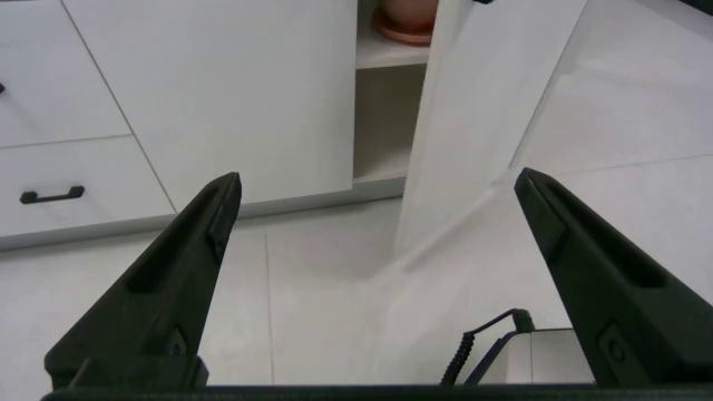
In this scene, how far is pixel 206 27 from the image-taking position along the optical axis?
21.07 inches

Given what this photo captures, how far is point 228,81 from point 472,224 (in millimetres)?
643

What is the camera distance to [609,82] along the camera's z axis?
1401 mm

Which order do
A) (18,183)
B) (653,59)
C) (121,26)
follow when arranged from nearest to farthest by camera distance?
1. (121,26)
2. (18,183)
3. (653,59)

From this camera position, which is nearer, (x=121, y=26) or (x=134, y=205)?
(x=121, y=26)

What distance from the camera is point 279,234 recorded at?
34.80 inches

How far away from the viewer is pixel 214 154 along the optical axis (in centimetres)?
69.9

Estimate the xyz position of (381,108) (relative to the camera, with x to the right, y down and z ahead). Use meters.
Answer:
(0.070, -0.272, 1.003)

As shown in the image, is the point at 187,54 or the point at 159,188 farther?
the point at 159,188

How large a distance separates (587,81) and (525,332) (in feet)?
4.215

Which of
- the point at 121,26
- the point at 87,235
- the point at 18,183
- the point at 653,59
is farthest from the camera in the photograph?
the point at 653,59

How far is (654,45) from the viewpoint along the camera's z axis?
1616 millimetres

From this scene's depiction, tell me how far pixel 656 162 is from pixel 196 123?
1303 mm

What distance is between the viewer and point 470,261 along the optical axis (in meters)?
0.854

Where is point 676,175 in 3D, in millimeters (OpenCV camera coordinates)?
(957, -100, 1095)

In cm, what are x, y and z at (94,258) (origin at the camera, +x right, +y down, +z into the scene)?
(-59.5, 11.4, 83.2)

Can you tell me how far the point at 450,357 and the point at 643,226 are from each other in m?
0.673

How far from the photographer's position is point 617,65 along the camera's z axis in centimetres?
149.3

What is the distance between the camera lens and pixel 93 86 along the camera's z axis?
56.5 cm

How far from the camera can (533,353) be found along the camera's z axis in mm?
480

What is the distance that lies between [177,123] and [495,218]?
74.7 cm

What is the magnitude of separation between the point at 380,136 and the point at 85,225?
0.716 meters
